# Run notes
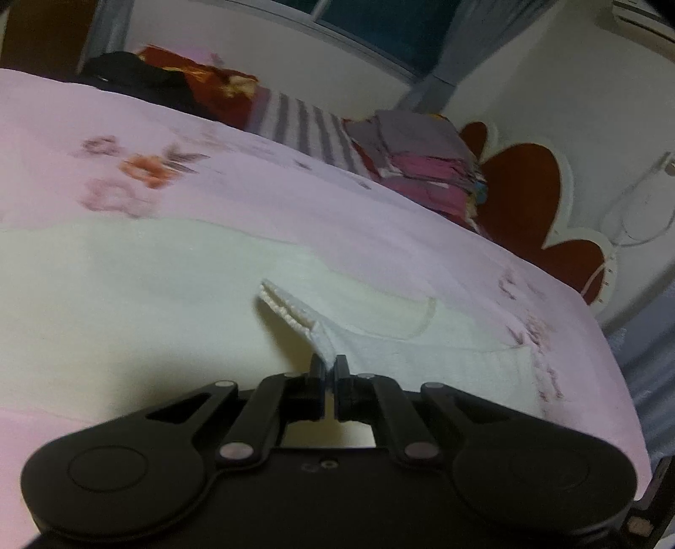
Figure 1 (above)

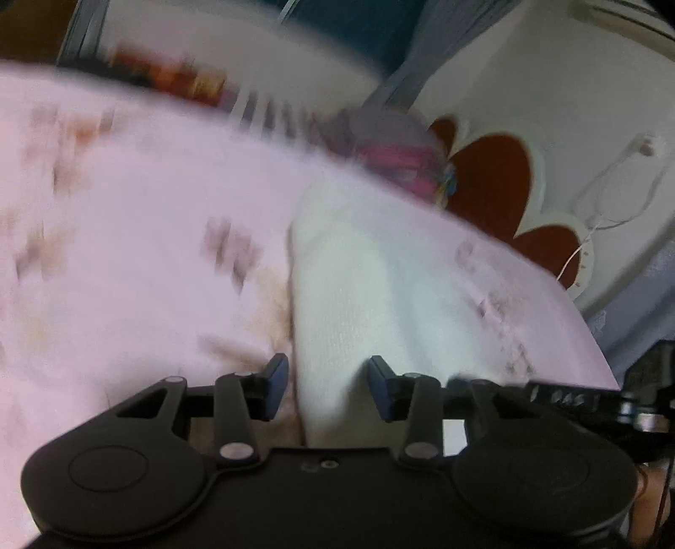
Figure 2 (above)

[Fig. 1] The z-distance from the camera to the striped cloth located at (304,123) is 1253mm.
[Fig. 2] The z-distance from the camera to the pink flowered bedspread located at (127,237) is 170mm.
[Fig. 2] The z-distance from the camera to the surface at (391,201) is 456mm.
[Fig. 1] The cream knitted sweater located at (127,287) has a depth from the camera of 160mm.
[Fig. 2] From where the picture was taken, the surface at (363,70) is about 1463mm away.
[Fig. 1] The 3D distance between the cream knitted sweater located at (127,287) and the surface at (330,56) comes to 1688mm.
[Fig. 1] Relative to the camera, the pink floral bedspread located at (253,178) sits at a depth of 295mm.
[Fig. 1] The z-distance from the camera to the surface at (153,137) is 254mm.
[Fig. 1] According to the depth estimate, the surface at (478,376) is 273mm from the camera.
